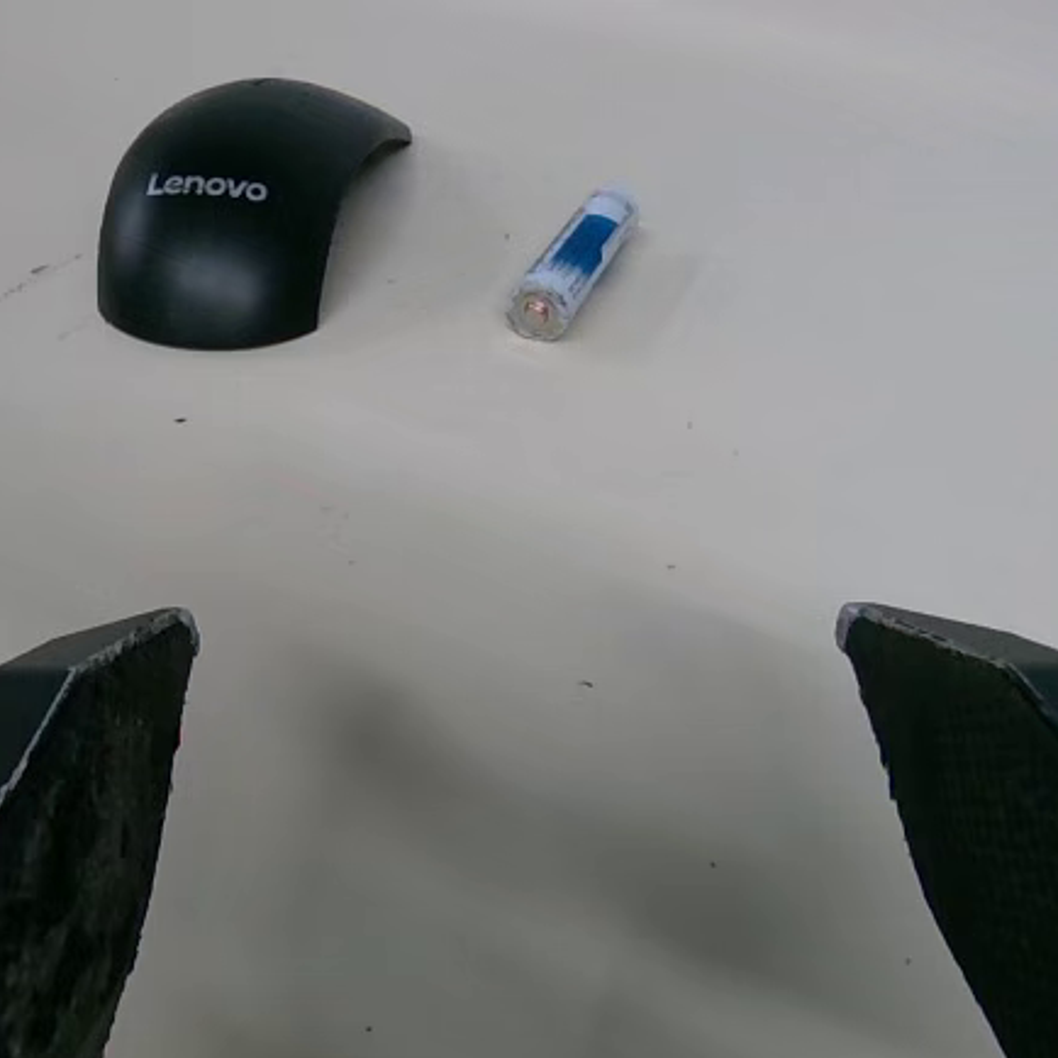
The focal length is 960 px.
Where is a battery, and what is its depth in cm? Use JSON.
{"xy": [554, 291], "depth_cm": 19.0}
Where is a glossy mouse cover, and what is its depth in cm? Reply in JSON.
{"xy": [227, 188], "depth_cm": 19.1}
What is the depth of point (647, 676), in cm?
13.5
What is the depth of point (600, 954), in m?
0.111
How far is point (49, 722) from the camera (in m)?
0.068
